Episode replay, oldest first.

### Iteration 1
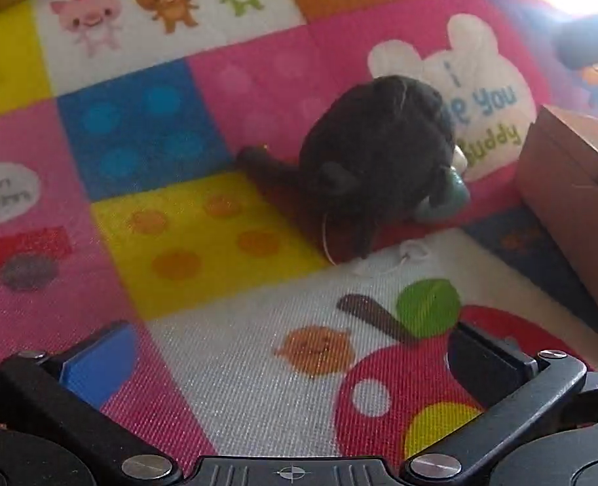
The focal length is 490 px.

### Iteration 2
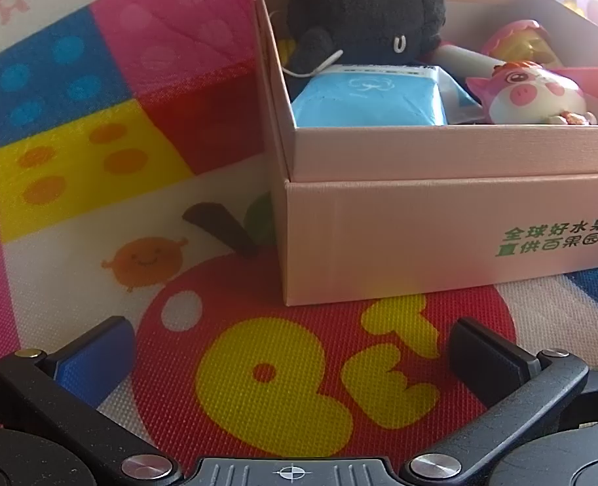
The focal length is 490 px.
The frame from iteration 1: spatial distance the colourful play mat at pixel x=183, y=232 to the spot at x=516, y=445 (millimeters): 203
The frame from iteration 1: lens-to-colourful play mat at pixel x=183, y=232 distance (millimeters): 245
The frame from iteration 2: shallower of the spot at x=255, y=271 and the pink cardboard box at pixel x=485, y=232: pink cardboard box at pixel x=485, y=232
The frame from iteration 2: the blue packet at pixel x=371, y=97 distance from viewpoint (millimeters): 181
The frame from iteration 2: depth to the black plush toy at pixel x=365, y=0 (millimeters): 221
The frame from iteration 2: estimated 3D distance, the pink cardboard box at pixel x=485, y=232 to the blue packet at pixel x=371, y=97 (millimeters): 68
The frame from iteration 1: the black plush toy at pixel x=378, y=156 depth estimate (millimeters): 229
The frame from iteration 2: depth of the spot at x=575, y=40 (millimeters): 250
